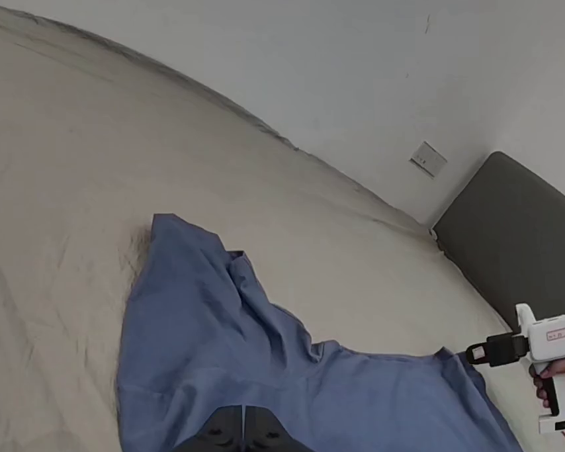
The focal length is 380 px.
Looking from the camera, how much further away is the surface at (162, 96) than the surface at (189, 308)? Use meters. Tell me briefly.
0.530 m.
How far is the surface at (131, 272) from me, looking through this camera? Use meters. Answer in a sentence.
It's about 0.318 m away.
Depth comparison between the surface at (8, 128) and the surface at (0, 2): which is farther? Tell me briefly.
Probably the surface at (0, 2).
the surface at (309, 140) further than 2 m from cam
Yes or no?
No.
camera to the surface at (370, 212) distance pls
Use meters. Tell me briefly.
1.134 m, roughly.
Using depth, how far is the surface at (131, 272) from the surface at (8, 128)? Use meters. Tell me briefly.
Around 0.258 m.
